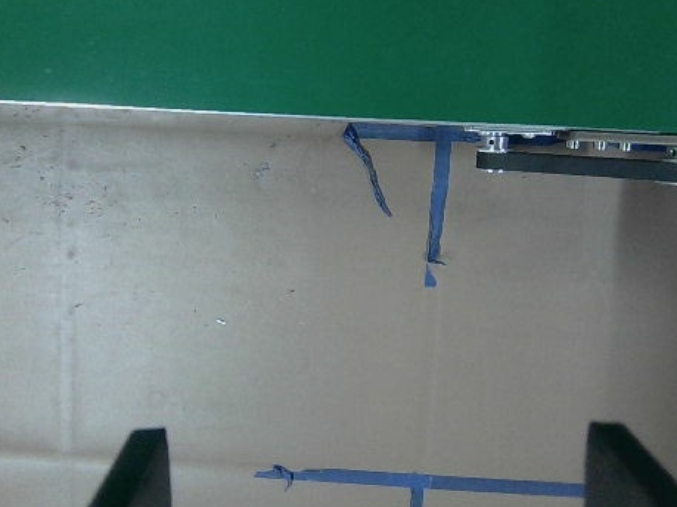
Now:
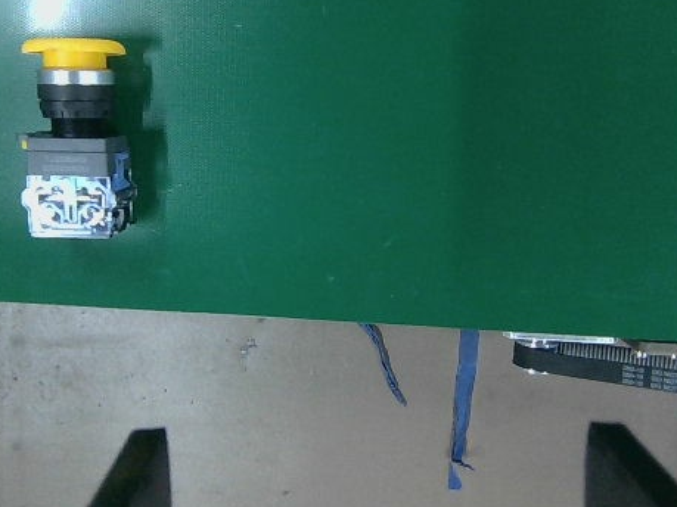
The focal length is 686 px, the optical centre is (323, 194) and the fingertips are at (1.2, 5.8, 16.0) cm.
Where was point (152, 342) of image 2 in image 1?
[183, 166]
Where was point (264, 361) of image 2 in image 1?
[275, 182]
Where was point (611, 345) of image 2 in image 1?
[550, 139]
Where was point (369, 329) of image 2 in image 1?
[361, 151]
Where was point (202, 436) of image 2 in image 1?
[224, 244]
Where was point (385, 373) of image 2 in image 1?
[374, 189]
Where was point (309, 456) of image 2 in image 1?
[311, 260]
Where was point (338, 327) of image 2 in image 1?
[336, 151]
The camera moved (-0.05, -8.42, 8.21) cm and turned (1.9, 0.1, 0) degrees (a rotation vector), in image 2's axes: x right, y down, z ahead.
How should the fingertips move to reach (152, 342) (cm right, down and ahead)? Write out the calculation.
Same point in image 1: (183, 166)
Lens distortion: small
Corrected for the turn = (183, 166) rotated by (-1.9, -0.1, 0) degrees = (182, 189)
Parallax in y = 189 − 342 = -153 px
Pixels from centre = 189 − 194 = -5 px
Depth = (focal length × move down − pixels from centre × move ahead) ÷ parallax = (686 × (-8.42) − (-5) × 8.21) ÷ (-153) = (-5776.12 − (-41.05)) ÷ (-153) = -5735.07 ÷ (-153) = 37.5 cm
Right of the camera = (x − centre x) × depth ÷ focal length = (152 − 323) × 37.5 ÷ 686 = -9.3 cm
Down from the camera = (y − centre y) × depth ÷ focal length = (342 − 194) × 37.5 ÷ 686 = 8.1 cm
From the fingertips = (right, down, depth) − fingertips = (-9.3, 8.1, 37.5) − (1.2, 5.8, 16.0) = (-10.5, 2.3, 21.5) cm
Between the fingers? no
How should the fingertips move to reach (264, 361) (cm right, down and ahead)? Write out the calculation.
Same point in image 1: (275, 182)
Lens distortion: small
Corrected for the turn = (275, 182) rotated by (-1.9, -0.1, 0) degrees = (274, 205)
Parallax in y = 205 − 361 = -156 px
Pixels from centre = 205 − 194 = 11 px
Depth = (focal length × move down − pixels from centre × move ahead) ÷ parallax = (686 × (-8.42) − 11 × 8.21) ÷ (-156) = (-5776.12 − 90.31) ÷ (-156) = -5866.43 ÷ (-156) = 37.6 cm
Right of the camera = (x − centre x) × depth ÷ focal length = (264 − 323) × 37.6 ÷ 686 = -3.2 cm
Down from the camera = (y − centre y) × depth ÷ focal length = (361 − 194) × 37.6 ÷ 686 = 9.2 cm
From the fingertips = (right, down, depth) − fingertips = (-3.2, 9.2, 37.6) − (1.2, 5.8, 16.0) = (-4.4, 3.4, 21.6) cm
Between the fingers? no
